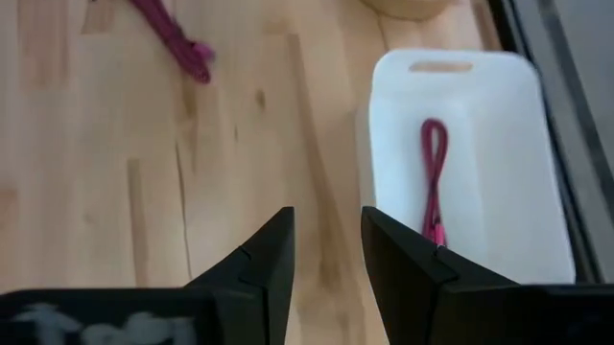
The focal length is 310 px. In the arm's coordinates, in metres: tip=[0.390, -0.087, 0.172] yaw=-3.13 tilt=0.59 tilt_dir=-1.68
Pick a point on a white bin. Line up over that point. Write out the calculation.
White bin: pixel (476, 91)
Spot straight below the gripper: (300, 236)
Error right in the image ≈ 0.167 m
Error up in the image ≈ 0.136 m
Image right, in the arm's axes = (cos(yaw), sin(yaw)) = (cos(-3.13), sin(-3.13)) = (-1.000, -0.012)
Image up, in the arm's axes = (-sin(yaw), cos(yaw)) = (0.012, -1.000)
Move = error right × image right + error up × image up = 0.167 × (-1.000, -0.012) + 0.136 × (0.012, -1.000) = (-0.165, -0.138) m
New position = tip + move = (0.390, -0.087) + (-0.165, -0.138) = (0.225, -0.225) m
Distance to move = √((-0.165)² + (-0.138)²) = 0.215 m
Lined up before moving (within 0.02 m)? 0.215 ≥ 0.02, so no
